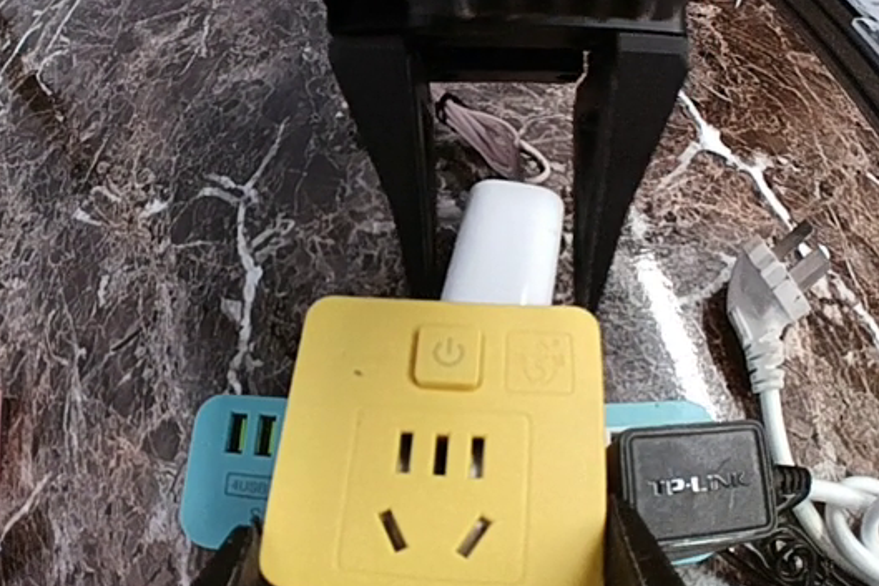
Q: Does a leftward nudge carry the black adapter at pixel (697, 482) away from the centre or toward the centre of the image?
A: toward the centre
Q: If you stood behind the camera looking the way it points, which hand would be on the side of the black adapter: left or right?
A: right
